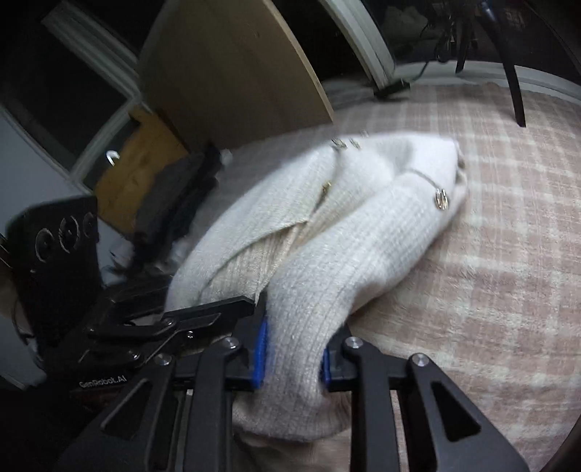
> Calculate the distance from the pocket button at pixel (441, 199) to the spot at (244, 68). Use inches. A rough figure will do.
15 inches
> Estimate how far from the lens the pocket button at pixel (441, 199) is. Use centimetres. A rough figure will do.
11 centimetres
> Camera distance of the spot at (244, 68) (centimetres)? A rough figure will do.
31 centimetres
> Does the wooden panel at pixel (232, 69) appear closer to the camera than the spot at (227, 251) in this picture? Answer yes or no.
no
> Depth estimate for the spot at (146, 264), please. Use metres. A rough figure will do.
0.41 metres
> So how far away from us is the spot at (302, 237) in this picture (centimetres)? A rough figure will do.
13 centimetres
